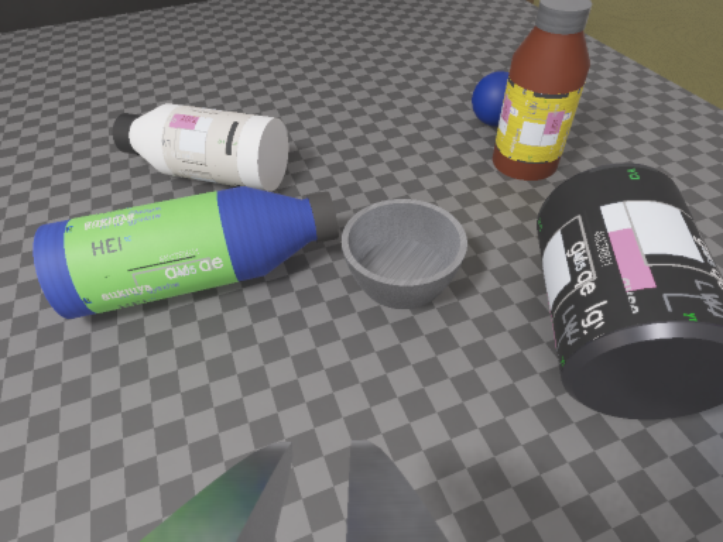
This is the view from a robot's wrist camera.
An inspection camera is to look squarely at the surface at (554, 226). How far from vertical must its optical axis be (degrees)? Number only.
71

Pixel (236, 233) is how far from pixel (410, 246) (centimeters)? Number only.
11

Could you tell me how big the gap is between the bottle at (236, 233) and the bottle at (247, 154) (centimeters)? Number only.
3

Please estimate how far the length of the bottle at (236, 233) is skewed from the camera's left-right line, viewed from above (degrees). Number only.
16

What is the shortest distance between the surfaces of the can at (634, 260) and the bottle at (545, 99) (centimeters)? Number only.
8

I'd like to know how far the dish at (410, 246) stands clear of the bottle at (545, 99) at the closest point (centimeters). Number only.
10

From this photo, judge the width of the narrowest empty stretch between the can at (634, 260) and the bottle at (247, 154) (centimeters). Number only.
18

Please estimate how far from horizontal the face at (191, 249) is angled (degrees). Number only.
54

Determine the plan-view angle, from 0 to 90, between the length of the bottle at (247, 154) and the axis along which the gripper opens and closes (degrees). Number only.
18

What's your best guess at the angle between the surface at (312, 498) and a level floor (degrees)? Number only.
0

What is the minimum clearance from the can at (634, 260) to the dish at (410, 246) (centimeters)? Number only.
4

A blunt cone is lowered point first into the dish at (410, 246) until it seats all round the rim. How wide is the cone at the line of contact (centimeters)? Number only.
6

